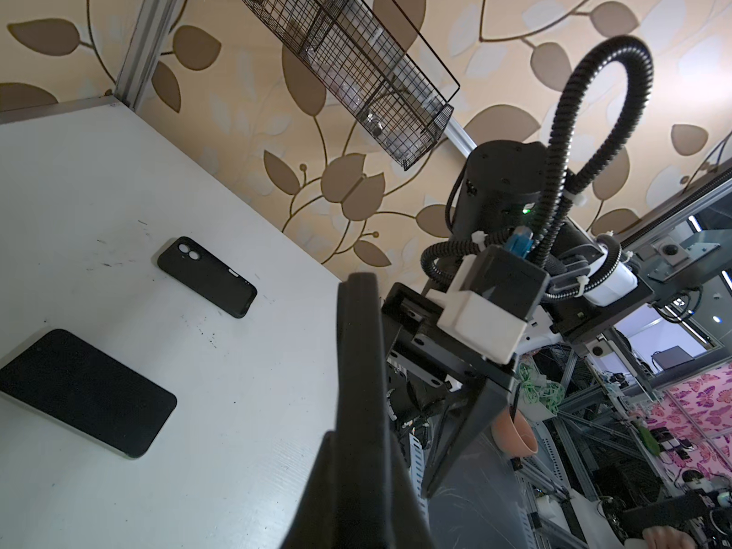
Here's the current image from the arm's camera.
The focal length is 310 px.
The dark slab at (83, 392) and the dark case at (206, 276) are 0.22 m apart.
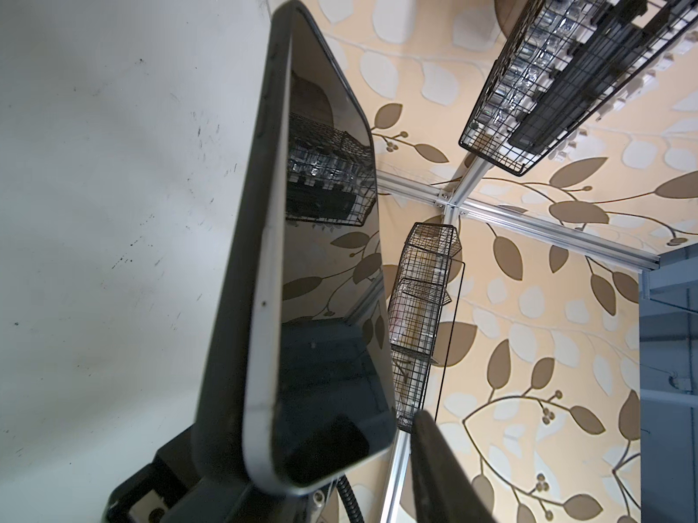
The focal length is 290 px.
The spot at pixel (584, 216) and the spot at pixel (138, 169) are 0.84 m apart.
